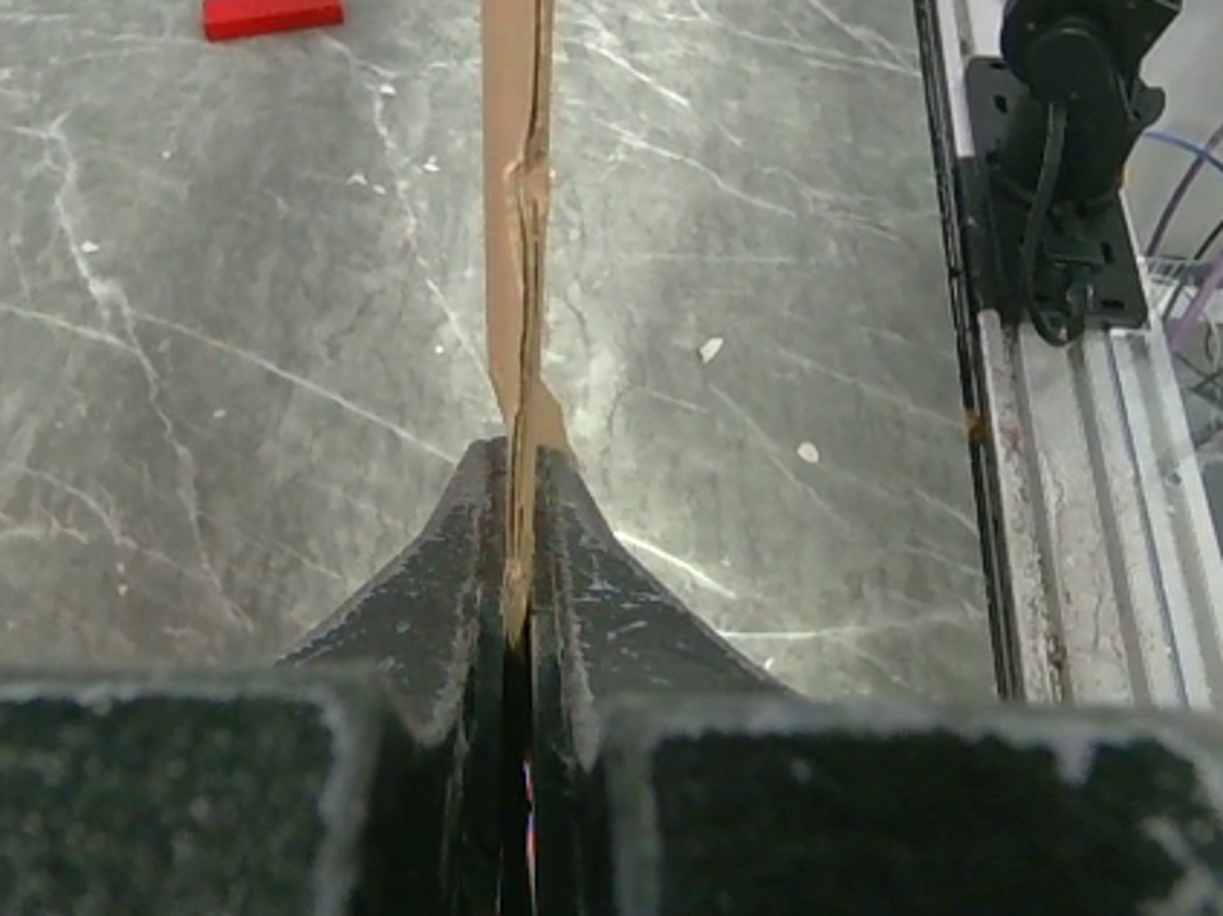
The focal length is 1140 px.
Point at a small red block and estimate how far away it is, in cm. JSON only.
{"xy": [273, 10], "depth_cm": 71.1}
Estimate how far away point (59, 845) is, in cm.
3.1
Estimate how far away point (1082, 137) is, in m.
0.543
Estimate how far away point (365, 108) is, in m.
0.669
